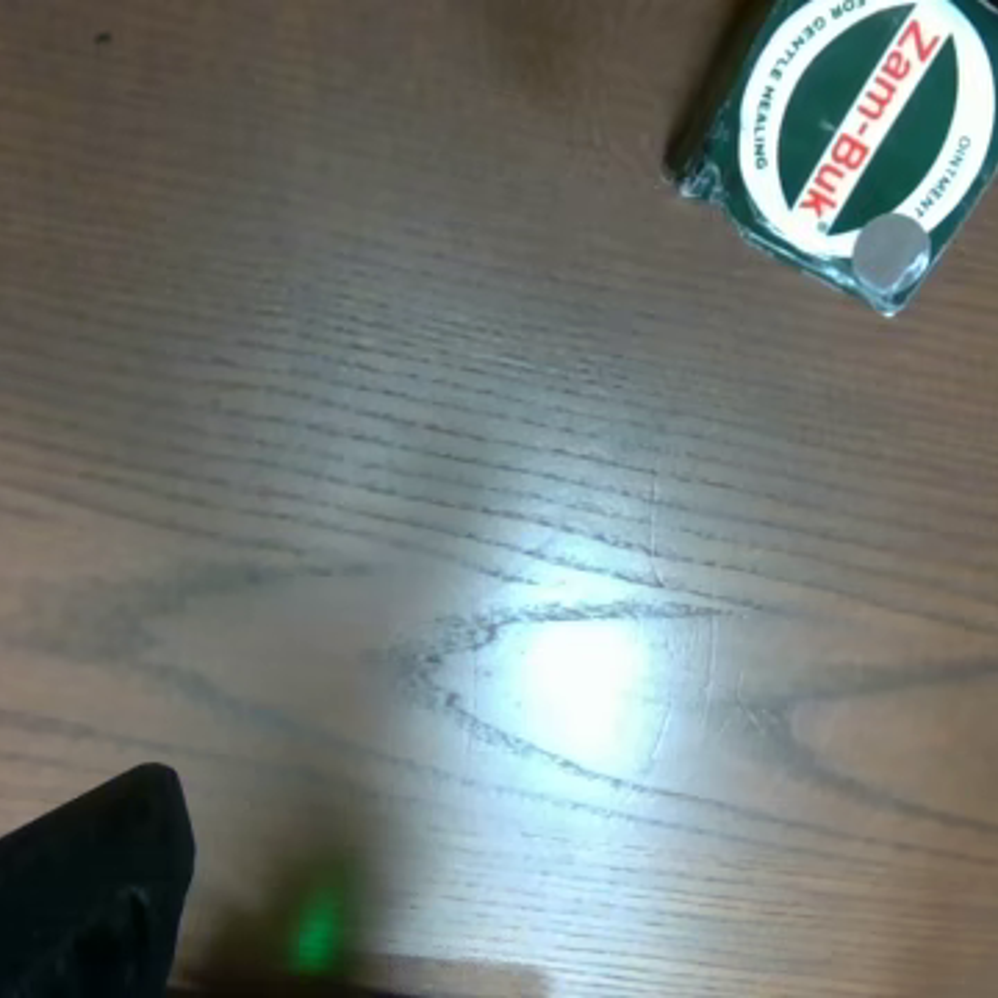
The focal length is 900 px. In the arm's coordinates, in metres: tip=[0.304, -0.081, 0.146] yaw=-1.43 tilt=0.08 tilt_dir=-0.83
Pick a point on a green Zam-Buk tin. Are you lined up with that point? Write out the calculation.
Green Zam-Buk tin: pixel (882, 95)
Spot straight below the gripper: (578, 388)
Gap right in the image ≈ 0.063 m
Gap up in the image ≈ 0.072 m
Image right, in the arm's axes = (cos(yaw), sin(yaw)) = (cos(-1.43), sin(-1.43)) = (0.140, -0.990)
Image up, in the arm's axes = (-sin(yaw), cos(yaw)) = (0.990, 0.140)
Move = gap right × image right + gap up × image up = 0.063 × (0.140, -0.990) + 0.072 × (0.990, 0.140) = (0.080, -0.052) m
Target = tip + move = (0.304, -0.081) + (0.080, -0.052) = (0.384, -0.133) m
Distance to move = √(0.080² + (-0.052)²) = 0.095 m
Lined up (within 0.02 m)? 0.095 ≥ 0.02, so no
